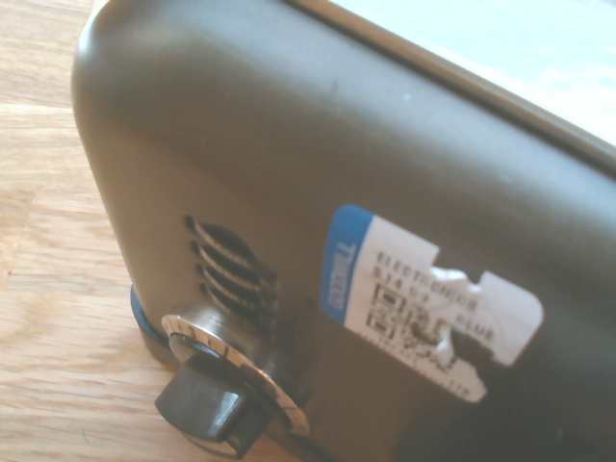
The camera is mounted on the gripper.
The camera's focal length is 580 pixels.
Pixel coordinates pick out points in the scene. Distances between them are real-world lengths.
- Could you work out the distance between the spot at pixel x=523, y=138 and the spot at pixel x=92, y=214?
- I get 23.6 centimeters.
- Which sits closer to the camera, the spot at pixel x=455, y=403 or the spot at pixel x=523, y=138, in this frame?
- It looks like the spot at pixel x=523, y=138 is nearer.
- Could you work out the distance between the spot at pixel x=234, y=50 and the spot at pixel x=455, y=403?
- Looks like 7.2 centimeters.
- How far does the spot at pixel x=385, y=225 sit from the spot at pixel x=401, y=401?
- Around 5.0 centimeters.
